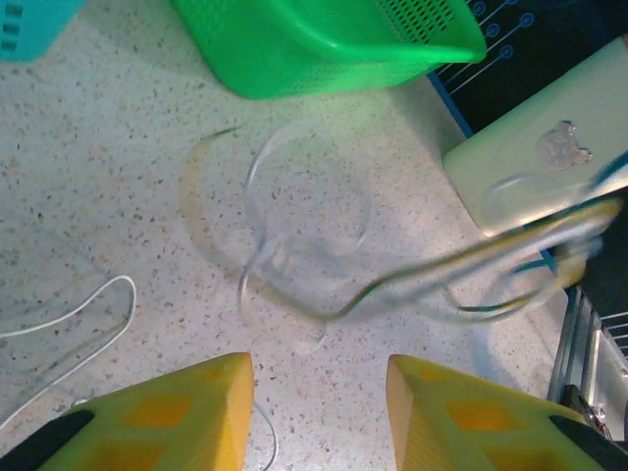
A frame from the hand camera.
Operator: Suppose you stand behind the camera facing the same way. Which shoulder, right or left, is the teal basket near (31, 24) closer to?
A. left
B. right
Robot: A. left
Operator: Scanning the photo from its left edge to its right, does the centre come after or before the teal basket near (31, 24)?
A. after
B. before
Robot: A. after
